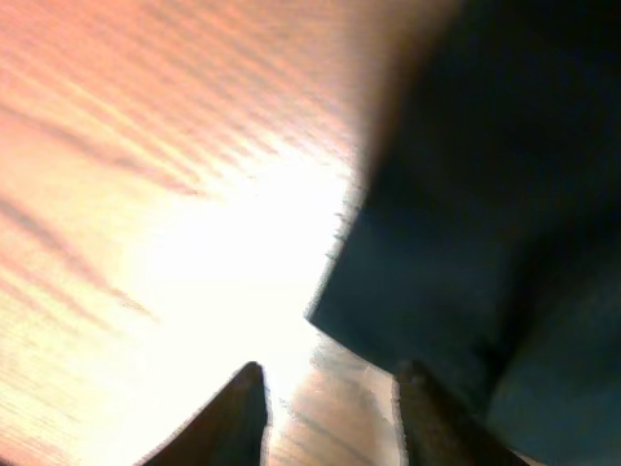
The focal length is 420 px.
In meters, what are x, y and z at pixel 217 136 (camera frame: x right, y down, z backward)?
(-0.035, -0.037, -0.163)

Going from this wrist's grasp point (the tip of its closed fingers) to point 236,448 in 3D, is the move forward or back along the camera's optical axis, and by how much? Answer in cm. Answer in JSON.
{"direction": "back", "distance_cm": 2.5}

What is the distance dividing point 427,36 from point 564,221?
8.4 centimetres

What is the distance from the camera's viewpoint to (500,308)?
166 mm

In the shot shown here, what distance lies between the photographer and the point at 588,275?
155 mm

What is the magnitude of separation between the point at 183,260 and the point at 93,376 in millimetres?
83

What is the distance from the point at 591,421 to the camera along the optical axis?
0.175 m

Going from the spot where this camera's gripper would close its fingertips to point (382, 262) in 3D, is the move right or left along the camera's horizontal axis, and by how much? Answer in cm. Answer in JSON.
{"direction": "right", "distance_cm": 2.5}

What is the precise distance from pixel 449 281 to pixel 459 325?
0.021 metres

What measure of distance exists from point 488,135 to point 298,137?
0.226ft

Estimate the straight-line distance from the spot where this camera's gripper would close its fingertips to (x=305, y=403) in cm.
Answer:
10.9

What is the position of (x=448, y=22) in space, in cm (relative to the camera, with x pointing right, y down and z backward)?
(4.6, -7.1, -13.8)

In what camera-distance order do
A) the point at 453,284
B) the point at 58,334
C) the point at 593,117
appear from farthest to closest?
the point at 58,334, the point at 453,284, the point at 593,117

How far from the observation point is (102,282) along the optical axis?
19.3 centimetres

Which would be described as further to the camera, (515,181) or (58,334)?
(58,334)

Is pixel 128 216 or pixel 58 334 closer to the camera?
pixel 128 216

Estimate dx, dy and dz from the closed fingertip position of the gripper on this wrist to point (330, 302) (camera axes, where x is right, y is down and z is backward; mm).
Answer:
(5, -5, -81)

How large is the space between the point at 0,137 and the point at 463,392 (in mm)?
225

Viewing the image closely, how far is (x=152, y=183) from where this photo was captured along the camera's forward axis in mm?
174

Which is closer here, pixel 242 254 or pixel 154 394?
pixel 242 254

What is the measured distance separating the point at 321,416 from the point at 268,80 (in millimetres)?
148

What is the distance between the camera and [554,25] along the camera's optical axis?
13.3 cm

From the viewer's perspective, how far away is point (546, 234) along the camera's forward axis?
15.3cm

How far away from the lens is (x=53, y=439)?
0.749ft

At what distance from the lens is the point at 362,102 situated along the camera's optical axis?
0.151m

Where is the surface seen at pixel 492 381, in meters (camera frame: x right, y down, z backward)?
(0.079, 0.064, -0.177)

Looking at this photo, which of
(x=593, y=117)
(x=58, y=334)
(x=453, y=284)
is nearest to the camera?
(x=593, y=117)
